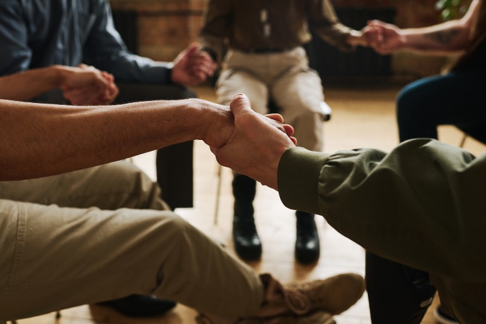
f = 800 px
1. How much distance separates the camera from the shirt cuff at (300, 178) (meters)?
around 1.517 m
